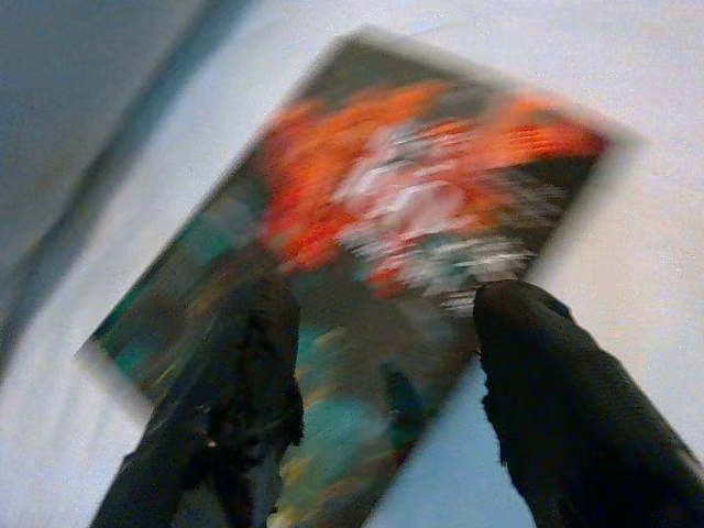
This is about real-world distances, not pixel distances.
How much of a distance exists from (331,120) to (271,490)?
0.191 metres

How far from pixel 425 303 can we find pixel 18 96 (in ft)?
0.642

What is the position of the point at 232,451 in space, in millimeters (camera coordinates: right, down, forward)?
(-16, 26, 62)

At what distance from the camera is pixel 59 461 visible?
215mm

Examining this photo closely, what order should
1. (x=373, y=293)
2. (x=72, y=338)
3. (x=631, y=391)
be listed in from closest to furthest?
1. (x=631, y=391)
2. (x=373, y=293)
3. (x=72, y=338)

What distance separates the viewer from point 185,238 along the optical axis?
22.9cm

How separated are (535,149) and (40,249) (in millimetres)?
258

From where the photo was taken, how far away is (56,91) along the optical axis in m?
0.208

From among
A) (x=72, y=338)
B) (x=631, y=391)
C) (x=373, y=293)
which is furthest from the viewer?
(x=72, y=338)

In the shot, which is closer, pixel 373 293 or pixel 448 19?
pixel 373 293

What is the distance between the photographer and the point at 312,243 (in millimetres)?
209

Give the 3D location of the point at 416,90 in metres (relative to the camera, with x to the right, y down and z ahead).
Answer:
(0.033, -0.087, 0.225)

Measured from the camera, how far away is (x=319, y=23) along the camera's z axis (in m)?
0.255

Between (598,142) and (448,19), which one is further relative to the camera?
(448,19)

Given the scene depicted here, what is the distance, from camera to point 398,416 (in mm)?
177

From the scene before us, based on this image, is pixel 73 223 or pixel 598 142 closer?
pixel 598 142

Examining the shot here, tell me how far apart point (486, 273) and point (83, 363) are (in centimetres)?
19.7

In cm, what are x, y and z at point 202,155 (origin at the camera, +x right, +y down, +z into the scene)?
(-7.9, -5.9, 24.4)

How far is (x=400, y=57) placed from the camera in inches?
9.21

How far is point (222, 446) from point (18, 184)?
0.708 feet

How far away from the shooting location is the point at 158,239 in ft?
0.767

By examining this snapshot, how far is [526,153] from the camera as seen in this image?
0.204m

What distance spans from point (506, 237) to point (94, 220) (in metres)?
0.216
